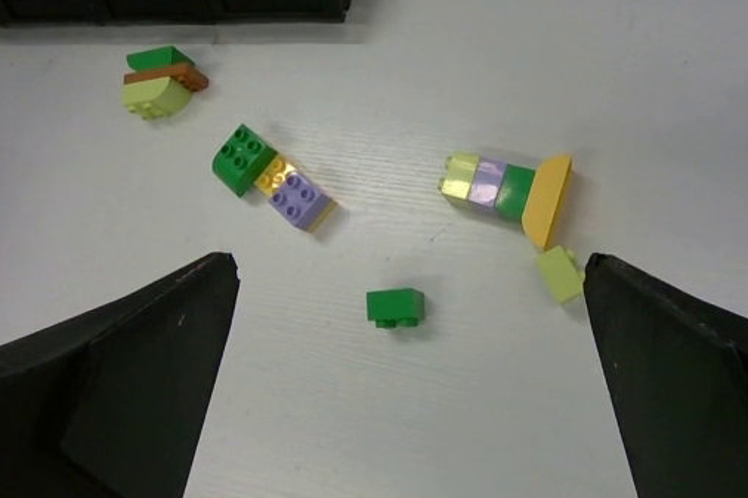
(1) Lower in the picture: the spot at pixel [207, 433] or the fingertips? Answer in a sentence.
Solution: In the picture, the spot at pixel [207, 433] appears lower than the fingertips.
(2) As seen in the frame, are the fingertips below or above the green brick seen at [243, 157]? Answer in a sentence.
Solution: In the frame, the fingertips are below the green brick seen at [243, 157].
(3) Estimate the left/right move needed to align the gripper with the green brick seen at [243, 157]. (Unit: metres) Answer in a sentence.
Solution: Compared with the fingertips, the green brick seen at [243, 157] sits off to the side by 0.126 m left.
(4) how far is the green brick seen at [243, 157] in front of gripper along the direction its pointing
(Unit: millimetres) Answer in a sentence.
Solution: Moving straight along its axis, the tool tip reaches the level of the green brick seen at [243, 157] after 223 mm.
